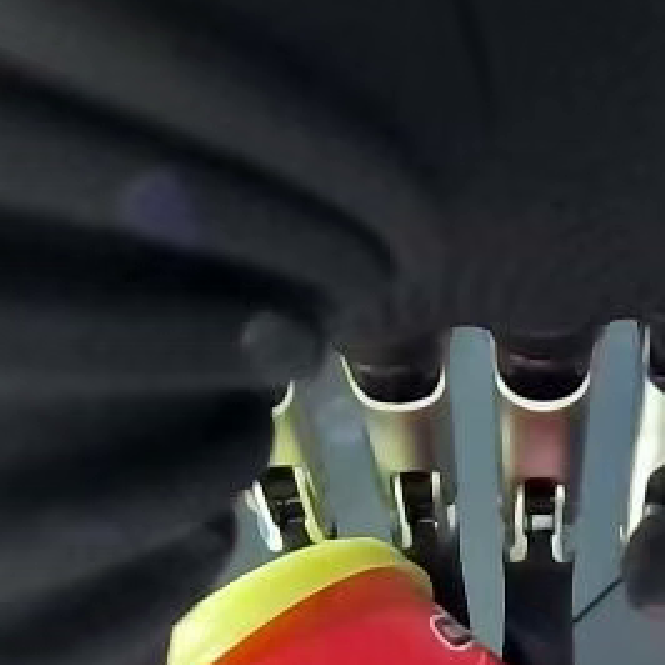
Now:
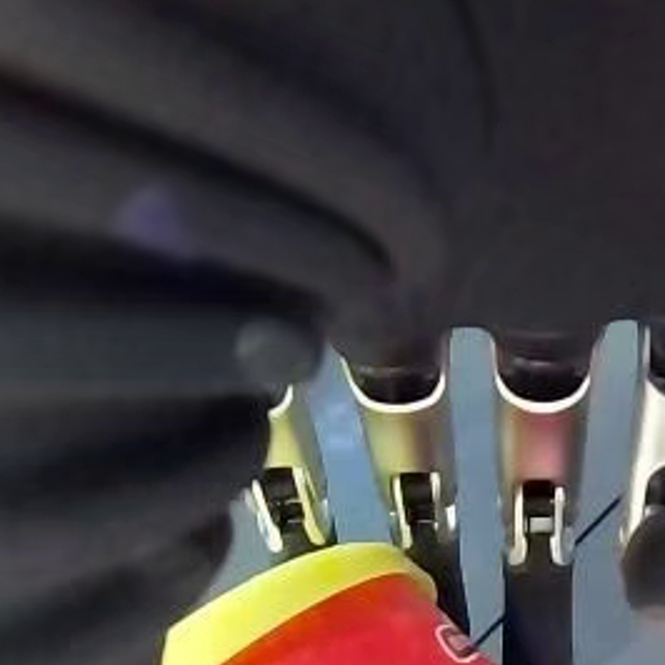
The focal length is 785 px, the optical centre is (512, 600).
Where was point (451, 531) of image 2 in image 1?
on the gripper
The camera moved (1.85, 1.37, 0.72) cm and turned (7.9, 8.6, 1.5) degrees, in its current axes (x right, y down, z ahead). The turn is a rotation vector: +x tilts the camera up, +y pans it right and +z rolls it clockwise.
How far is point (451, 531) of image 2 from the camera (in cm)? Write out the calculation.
Same point in image 1: it moves with the camera, so can't triangulate
Estimated depth: about 15.2 cm
